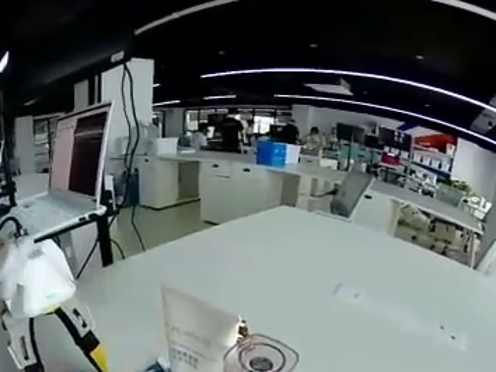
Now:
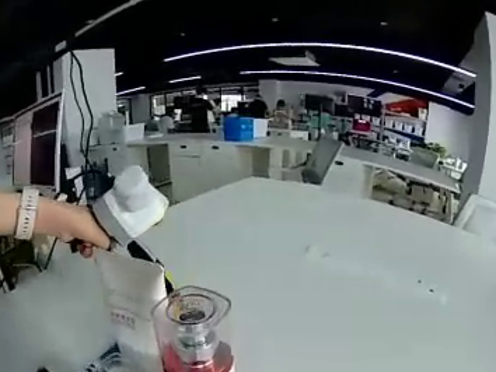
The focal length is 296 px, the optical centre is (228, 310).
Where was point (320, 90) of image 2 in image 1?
[352, 119]
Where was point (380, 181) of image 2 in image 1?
[404, 215]
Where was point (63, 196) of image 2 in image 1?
[102, 207]
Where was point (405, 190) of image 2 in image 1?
[428, 227]
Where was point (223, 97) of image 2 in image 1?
[256, 118]
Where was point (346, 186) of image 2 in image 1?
[374, 221]
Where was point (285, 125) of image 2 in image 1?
[316, 152]
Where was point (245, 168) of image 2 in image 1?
[275, 193]
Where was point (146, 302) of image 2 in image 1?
[215, 346]
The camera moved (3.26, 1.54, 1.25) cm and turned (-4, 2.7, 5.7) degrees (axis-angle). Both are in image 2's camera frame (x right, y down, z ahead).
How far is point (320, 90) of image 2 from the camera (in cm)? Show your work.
Same point in image 1: (352, 119)
Lens distortion: too large to triangulate
Depth by eye ≈ 433.7 cm
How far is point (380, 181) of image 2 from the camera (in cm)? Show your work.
Same point in image 1: (404, 215)
Lens distortion: too large to triangulate
Depth by eye ≈ 345.7 cm
